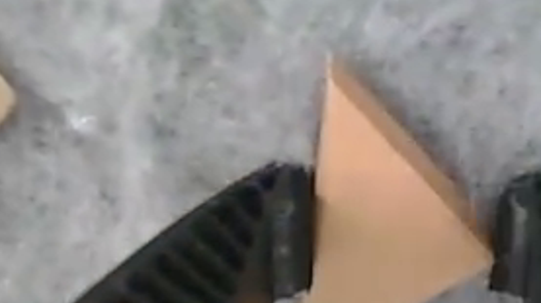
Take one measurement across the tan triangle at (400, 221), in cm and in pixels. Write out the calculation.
Actual size ≈ 2.4 cm
Opposite edges: (317, 212), (486, 231)
Apparent size = √((486 - 317)² + (231 - 212)²) = 170 px
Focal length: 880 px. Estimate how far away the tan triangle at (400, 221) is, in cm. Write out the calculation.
Depth = focal length · actual size / apparent size = 880 · 2.4 / 170 = 12.4 cm
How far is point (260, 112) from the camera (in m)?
0.114
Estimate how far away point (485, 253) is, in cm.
12.0
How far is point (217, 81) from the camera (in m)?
0.112
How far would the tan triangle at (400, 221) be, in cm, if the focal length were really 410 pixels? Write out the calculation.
Depth = focal length · actual size / apparent size = 410 · 2.4 / 170 = 5.8 cm
